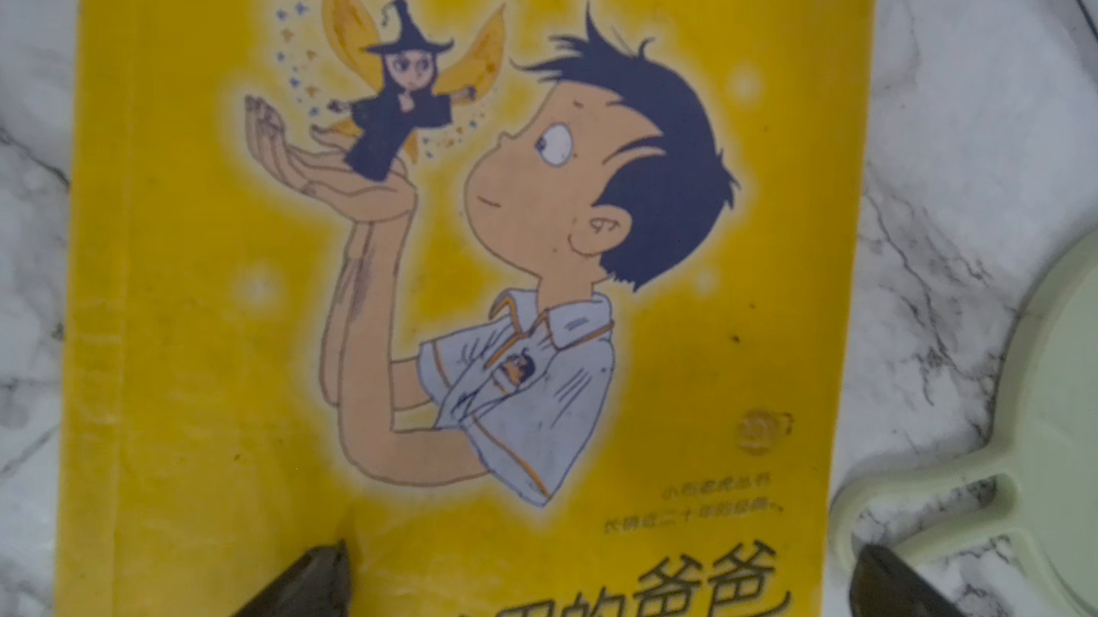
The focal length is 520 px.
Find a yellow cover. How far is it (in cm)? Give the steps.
Location: (560, 298)
Edges: (71, 256), (849, 290)
Size in pixels = √((849 - 71)² + (290 - 256)²) = 779 px
Actual size ≈ 15.1 cm
Distance = focal length × actual size / size in pixels = 520 × 15.1 / 779 = 10.1 cm
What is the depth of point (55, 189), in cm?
8.9
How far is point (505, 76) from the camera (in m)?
0.101
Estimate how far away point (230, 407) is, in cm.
9.3
